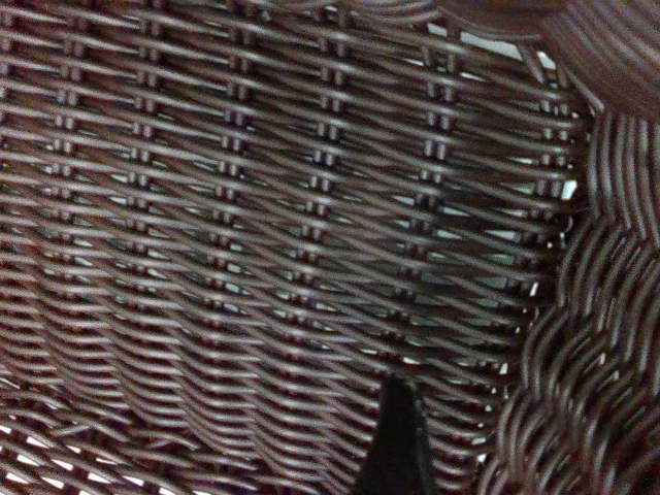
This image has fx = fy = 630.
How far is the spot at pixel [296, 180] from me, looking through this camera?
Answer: 17.1 centimetres
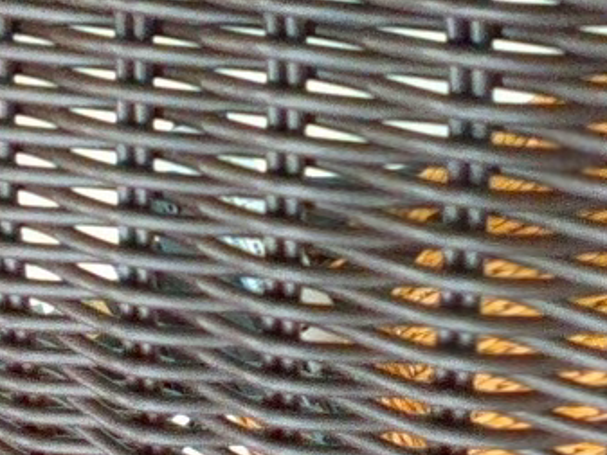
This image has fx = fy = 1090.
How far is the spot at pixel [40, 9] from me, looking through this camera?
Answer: 17.4 centimetres
